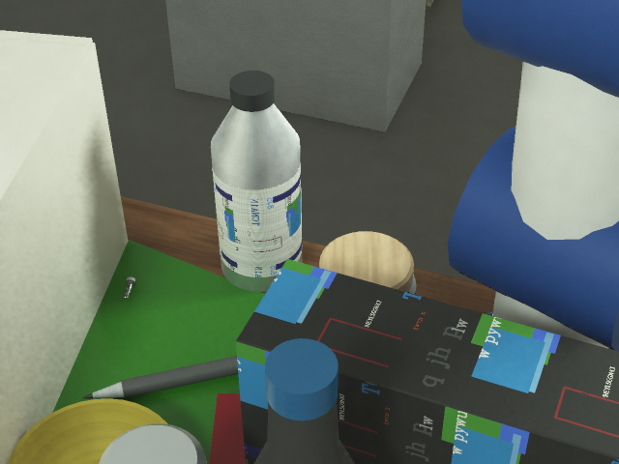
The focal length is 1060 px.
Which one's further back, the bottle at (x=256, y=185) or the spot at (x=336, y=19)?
The spot at (x=336, y=19)

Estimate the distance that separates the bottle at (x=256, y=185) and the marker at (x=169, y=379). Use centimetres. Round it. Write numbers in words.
Fourteen centimetres

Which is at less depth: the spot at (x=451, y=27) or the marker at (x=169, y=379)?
The marker at (x=169, y=379)

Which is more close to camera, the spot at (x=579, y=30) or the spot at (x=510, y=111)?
The spot at (x=579, y=30)

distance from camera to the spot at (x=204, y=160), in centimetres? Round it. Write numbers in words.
Two hundred forty-five centimetres

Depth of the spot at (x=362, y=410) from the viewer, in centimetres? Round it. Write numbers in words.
Fifty-four centimetres

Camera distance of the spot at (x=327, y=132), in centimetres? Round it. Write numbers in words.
Two hundred fifty-two centimetres

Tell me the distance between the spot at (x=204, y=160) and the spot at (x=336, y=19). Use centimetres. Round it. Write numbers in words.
Forty-four centimetres

